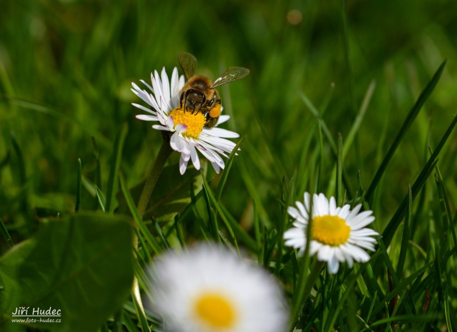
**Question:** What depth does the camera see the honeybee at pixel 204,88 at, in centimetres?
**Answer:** 14.0 cm

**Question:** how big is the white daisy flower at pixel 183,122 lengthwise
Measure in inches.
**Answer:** 0.9 in

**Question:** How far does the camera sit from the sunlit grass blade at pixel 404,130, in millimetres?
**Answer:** 140 mm

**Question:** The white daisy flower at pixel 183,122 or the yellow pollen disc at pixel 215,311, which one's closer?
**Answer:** the yellow pollen disc

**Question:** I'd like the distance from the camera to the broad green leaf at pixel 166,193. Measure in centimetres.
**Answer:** 13.8 cm

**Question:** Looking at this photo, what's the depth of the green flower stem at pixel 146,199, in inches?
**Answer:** 5.0 in

